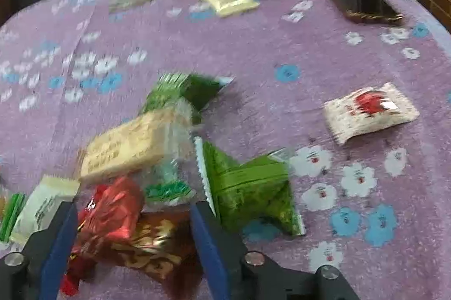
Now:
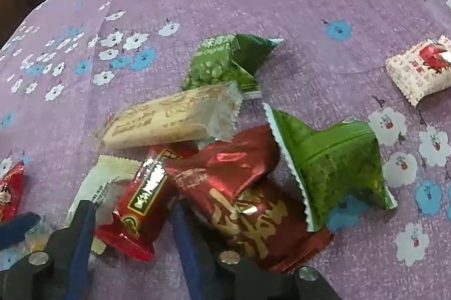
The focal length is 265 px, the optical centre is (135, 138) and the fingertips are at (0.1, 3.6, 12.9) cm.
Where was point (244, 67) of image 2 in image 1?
[193, 103]
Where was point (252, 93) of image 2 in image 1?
[196, 126]
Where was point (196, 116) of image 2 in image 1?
[153, 146]
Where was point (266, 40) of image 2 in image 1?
[217, 80]
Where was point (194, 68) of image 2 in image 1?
[151, 99]
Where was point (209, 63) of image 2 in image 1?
[163, 97]
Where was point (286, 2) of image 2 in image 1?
[246, 43]
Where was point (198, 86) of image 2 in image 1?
[152, 114]
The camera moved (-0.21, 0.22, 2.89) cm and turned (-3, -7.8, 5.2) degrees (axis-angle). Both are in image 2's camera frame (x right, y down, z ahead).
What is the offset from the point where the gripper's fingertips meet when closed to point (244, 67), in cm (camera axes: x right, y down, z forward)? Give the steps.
Match in image 1: (193, 103)
Lens distortion: too large to triangulate
Estimated depth ~ 13.7 cm
Right of the camera ~ 6.2 cm
Down from the camera ~ -4.0 cm
Offset = (right, down, depth) - fingertips = (6.2, -4.0, 13.7) - (0.1, 3.6, 12.9) = (6.1, -7.6, 0.8) cm
Between the fingers? no
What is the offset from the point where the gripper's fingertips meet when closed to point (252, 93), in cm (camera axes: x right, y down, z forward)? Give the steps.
Match in image 1: (196, 126)
Lens distortion: too large to triangulate
Estimated depth ~ 13.1 cm
Right of the camera ~ 6.3 cm
Down from the camera ~ -2.4 cm
Offset = (right, down, depth) - fingertips = (6.3, -2.4, 13.1) - (0.1, 3.6, 12.9) = (6.2, -6.0, 0.2) cm
Between the fingers? no
